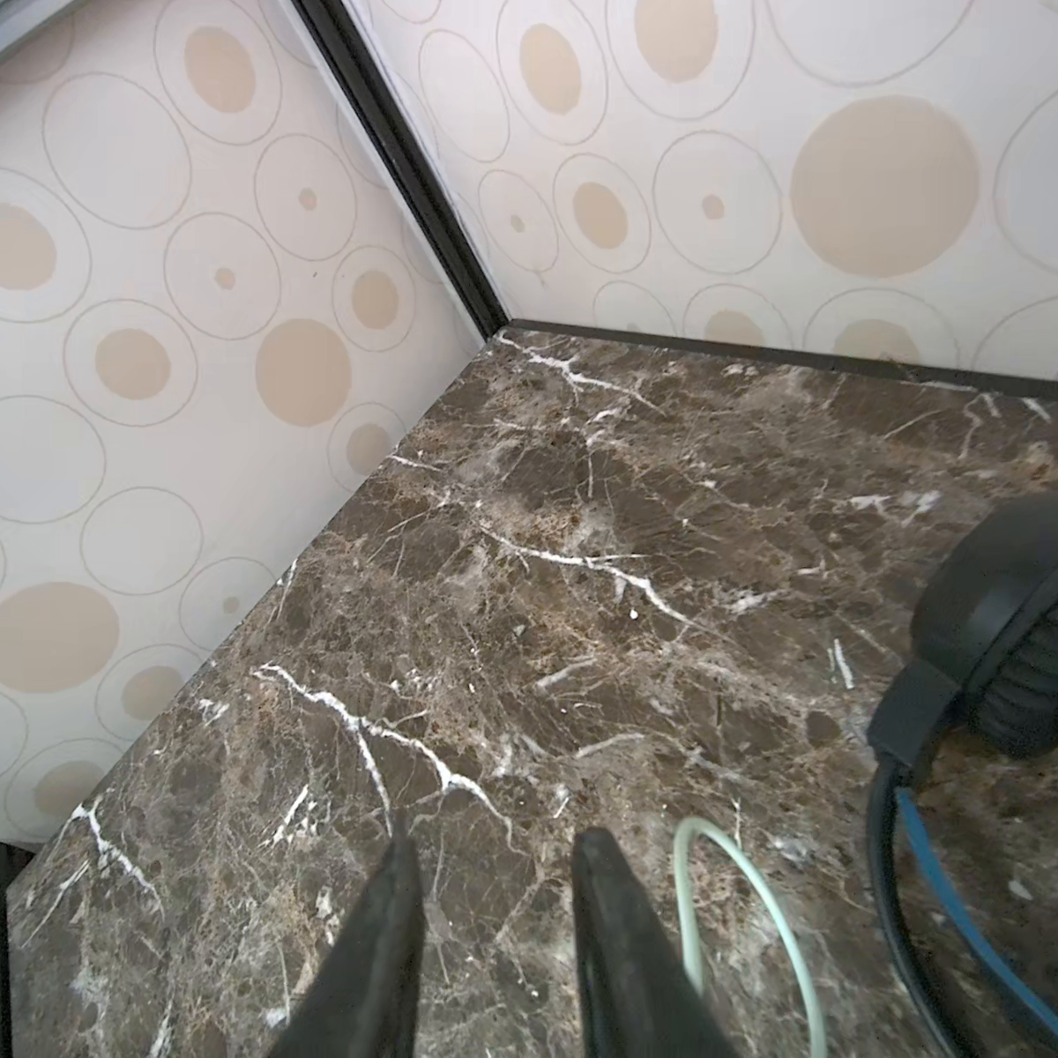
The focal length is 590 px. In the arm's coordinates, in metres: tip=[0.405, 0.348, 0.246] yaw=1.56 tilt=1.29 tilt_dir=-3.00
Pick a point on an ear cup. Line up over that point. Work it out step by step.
Ear cup: pixel (1039, 689)
Going straight down, the gripper lands at: (757, 1035)
Gap right in the picture: about 0.128 m
Gap up in the picture: about 0.071 m
Picture right, in the arm's axes = (cos(yaw), sin(yaw)) = (cos(1.56), sin(1.56)) = (0.011, 1.000)
Picture up, in the arm's axes = (-sin(yaw), cos(yaw)) = (-1.000, 0.011)
Move = gap right * picture right + gap up * picture up = 0.128 * (0.011, 1.000) + 0.071 * (-1.000, 0.011) = (-0.070, 0.129) m
Goal = tip + move = (0.405, 0.348) + (-0.070, 0.129) = (0.335, 0.477) m
Distance to move = sqrt((-0.070)^2 + 0.129^2) = 0.147 m
Lined up to begin with (within 0.02 m)? 0.147 >= 0.02, so no
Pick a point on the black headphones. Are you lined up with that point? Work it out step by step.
Black headphones: pixel (1051, 600)
Going straight down, the gripper lands at: (757, 1035)
Gap right in the picture: about 0.139 m
Gap up in the picture: about 0.090 m
Picture right, in the arm's axes = (cos(yaw), sin(yaw)) = (cos(1.56), sin(1.56)) = (0.011, 1.000)
Picture up, in the arm's axes = (-sin(yaw), cos(yaw)) = (-1.000, 0.011)
Move = gap right * picture right + gap up * picture up = 0.139 * (0.011, 1.000) + 0.090 * (-1.000, 0.011) = (-0.088, 0.140) m
Goal = tip + move = (0.405, 0.348) + (-0.088, 0.140) = (0.317, 0.488) m
Distance to move = sqrt((-0.088)^2 + 0.140^2) = 0.165 m
Lined up (within 0.02 m)? 0.165 >= 0.02, so no
